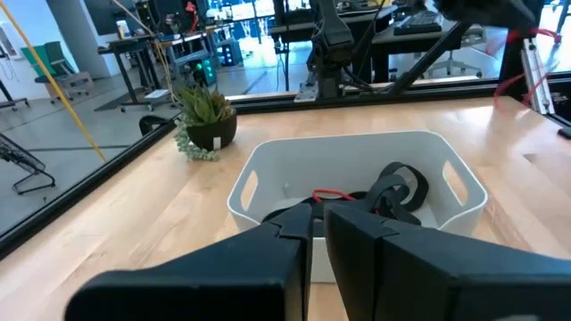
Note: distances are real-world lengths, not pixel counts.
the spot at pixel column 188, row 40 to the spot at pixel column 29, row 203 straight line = 2.888 metres.
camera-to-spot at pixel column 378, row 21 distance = 1.100 metres.
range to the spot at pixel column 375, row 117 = 0.574 metres.
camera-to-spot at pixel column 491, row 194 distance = 0.325 metres.
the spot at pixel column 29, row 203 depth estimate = 2.224 metres.
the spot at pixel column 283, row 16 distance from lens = 1.214 metres.
